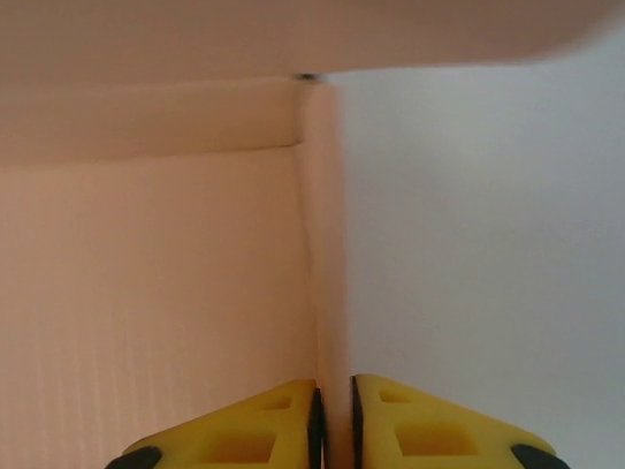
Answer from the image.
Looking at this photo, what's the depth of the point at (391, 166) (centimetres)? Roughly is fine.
11 cm
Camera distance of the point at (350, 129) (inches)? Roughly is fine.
5 in
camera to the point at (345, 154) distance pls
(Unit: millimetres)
115 mm
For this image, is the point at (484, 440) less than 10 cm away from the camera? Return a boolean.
true
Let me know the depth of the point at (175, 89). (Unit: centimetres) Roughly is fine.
11 cm
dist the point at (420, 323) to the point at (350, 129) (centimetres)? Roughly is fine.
5 cm
